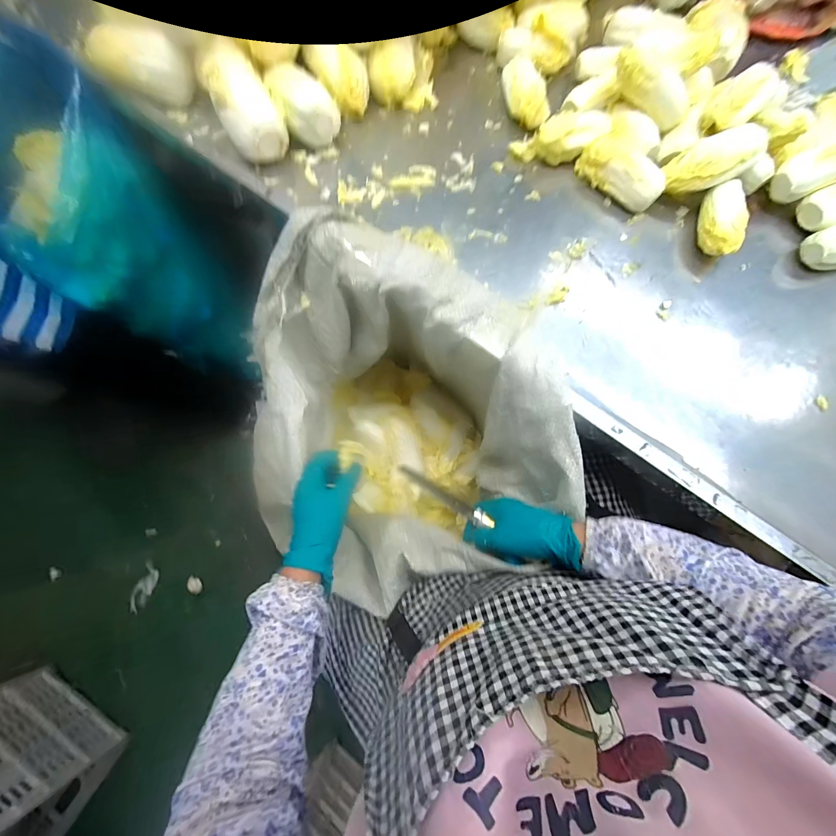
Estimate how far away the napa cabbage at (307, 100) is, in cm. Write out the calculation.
Edges: (284, 62), (328, 147)
True size ≈ 13.6 cm
Size in pixels = √((328 - 284)² + (147 - 62)²) = 96 px
Focal length ≈ 360 px
Depth = focal length × true size / size in pixels = 360 × 13.6 / 96 = 51.0 cm
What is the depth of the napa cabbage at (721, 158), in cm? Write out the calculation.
Edges: (665, 180), (768, 136)
True size ≈ 14.2 cm
Size in pixels = √((768 - 665)² + (180 - 136)²) = 112 px
Depth = focal length × true size / size in pixels = 360 × 14.2 / 112 = 45.6 cm
